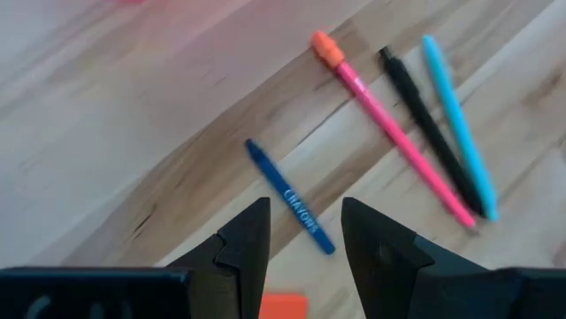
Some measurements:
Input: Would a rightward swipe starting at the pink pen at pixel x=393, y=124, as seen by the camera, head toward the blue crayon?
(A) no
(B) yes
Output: (A) no
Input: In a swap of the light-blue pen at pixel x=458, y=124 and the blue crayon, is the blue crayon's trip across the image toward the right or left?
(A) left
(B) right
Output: (B) right
